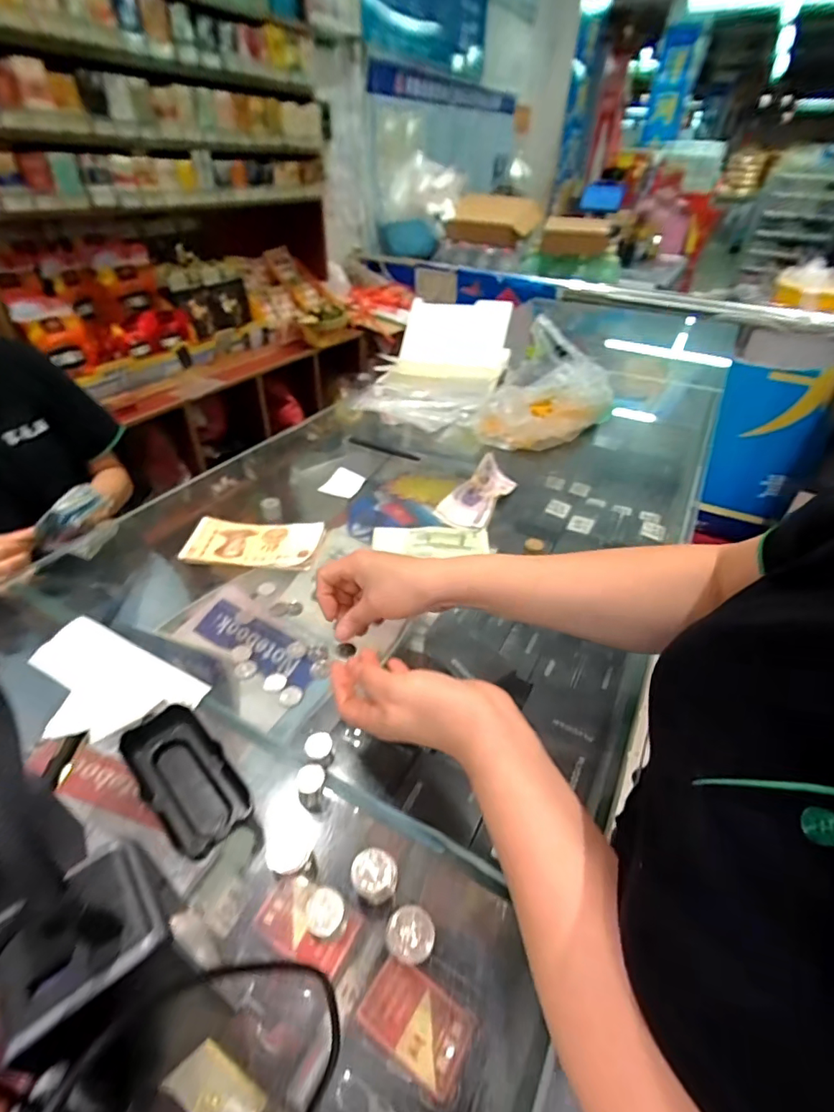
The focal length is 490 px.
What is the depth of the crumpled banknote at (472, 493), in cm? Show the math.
Edges: (497, 462), (440, 522)
Physical span: about 10.7 cm
Span in the image = sqrt((497 - 440)^2 + (522 - 462)^2) = 83 px
Depth = focal length * physical span / span in the image = 490 * 10.7 / 83 = 63.2 cm
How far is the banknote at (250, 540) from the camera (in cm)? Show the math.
Edges: (186, 541), (317, 547)
Physical span: about 14.8 cm
Span in the image = sqrt((317 - 186)^2 + (547 - 541)^2) = 131 px
Depth = focal length * physical span / span in the image = 490 * 14.8 / 131 = 55.4 cm
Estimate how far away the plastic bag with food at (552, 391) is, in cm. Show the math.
Edges: (555, 326), (485, 445)
Physical span: about 21.8 cm
Span in the image = sqrt((555 - 485)^2 + (445 - 326)^2) = 138 px
Depth = focal length * physical span / span in the image = 490 * 21.8 / 138 = 77.4 cm
